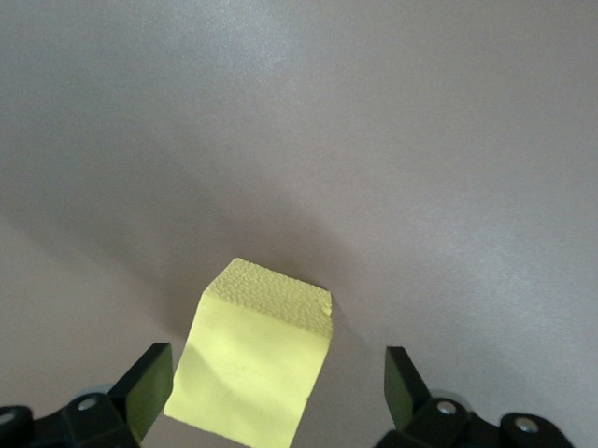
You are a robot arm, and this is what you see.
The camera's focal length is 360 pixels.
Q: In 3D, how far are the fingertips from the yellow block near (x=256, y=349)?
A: 1.7 cm
